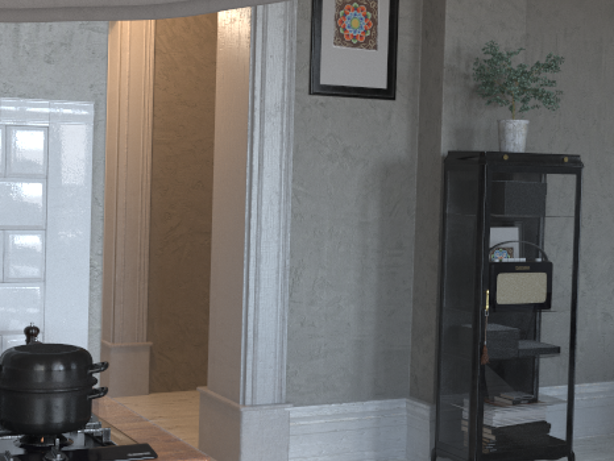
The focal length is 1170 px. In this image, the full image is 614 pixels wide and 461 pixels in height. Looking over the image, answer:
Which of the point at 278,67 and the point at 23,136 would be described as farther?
the point at 278,67

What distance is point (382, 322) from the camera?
5.51 meters

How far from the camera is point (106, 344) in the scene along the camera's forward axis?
22.3 ft

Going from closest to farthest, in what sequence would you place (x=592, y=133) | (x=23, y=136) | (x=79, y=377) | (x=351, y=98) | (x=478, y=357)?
(x=79, y=377), (x=23, y=136), (x=478, y=357), (x=351, y=98), (x=592, y=133)

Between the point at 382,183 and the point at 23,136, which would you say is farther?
the point at 382,183

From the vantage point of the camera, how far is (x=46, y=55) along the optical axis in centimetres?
271

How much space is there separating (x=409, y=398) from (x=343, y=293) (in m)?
0.61

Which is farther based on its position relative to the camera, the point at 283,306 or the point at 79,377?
the point at 283,306

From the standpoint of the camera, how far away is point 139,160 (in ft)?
22.3

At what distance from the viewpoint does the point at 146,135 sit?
6.80m

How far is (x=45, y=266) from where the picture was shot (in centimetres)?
270

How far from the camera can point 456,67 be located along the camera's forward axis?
538cm

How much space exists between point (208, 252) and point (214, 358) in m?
1.65

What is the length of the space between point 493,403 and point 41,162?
293 cm

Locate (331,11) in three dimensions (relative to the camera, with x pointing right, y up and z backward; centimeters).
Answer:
(11, 100, -527)

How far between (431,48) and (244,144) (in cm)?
102

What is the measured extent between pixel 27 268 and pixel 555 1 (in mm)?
3918

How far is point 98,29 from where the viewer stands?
2.76 meters

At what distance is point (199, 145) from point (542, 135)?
2125 millimetres

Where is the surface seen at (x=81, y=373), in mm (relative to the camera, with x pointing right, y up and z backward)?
(-407, -257, -2116)

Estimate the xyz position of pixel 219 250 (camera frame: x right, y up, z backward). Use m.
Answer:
(-0.41, -0.09, -5.41)

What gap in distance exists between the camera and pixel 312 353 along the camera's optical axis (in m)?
5.35

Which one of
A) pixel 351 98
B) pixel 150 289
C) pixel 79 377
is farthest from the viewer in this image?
pixel 150 289
